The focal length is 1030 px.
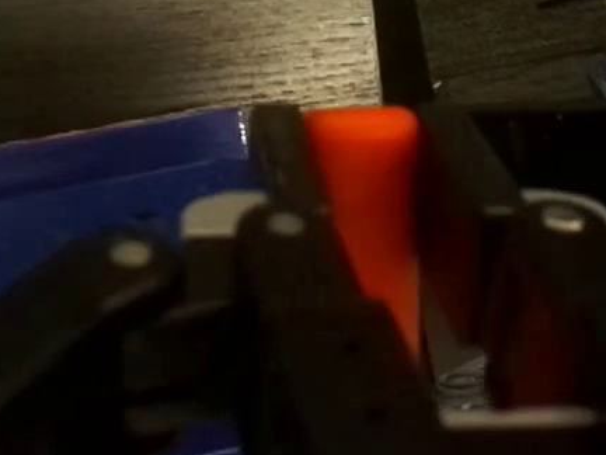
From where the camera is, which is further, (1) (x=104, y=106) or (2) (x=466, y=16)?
(2) (x=466, y=16)

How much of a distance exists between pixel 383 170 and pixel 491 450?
0.066 meters

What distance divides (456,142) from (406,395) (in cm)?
6.6

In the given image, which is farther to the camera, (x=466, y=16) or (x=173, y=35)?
(x=466, y=16)

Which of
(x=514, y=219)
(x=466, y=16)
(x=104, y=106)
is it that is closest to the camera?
(x=514, y=219)

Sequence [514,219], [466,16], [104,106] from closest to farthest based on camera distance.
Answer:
[514,219] < [104,106] < [466,16]

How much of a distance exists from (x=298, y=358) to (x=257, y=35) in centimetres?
22.6

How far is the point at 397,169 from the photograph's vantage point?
0.155 m

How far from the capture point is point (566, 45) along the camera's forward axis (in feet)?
4.171

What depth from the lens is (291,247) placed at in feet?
0.384

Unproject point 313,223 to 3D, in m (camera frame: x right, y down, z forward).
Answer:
(0.001, -0.001, 0.123)

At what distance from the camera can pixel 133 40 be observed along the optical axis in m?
0.303

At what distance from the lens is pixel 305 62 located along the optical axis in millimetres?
311

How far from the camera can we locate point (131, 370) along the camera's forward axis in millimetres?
114

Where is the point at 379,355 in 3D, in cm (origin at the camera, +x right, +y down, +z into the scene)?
(0.7, 1.1, 9.4)

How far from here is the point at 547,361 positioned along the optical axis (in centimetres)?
11.5

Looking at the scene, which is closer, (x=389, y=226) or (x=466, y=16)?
(x=389, y=226)

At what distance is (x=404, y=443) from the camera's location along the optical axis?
0.083 metres

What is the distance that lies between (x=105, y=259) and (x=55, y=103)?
7.68 inches

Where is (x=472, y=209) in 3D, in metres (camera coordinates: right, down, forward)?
(0.021, -0.002, 0.133)

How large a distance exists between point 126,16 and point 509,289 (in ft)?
0.674

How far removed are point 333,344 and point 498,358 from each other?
42 millimetres

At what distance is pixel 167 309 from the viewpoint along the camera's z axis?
0.379 ft
